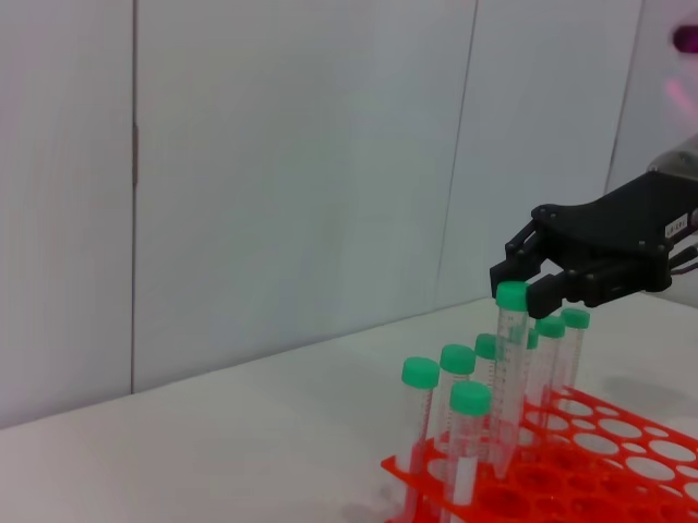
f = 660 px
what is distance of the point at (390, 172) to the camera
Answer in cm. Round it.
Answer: roughly 71cm
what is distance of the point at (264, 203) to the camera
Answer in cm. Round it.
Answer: roughly 61cm
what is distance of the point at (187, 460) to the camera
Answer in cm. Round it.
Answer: roughly 47cm
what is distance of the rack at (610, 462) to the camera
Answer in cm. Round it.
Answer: roughly 43cm
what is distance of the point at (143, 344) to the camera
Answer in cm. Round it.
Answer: roughly 57cm
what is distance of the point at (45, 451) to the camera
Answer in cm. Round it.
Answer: roughly 47cm
